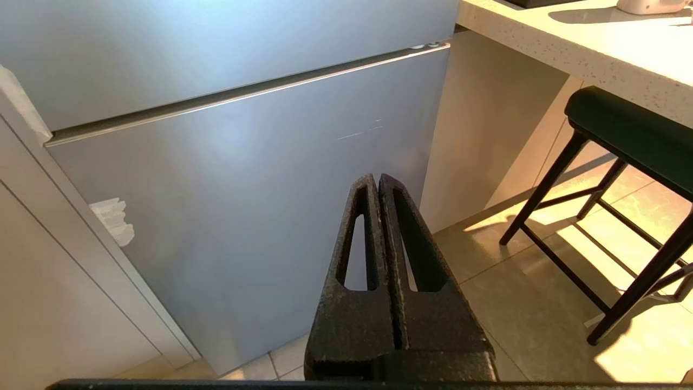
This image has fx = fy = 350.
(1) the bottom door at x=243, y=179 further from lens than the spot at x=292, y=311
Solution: no
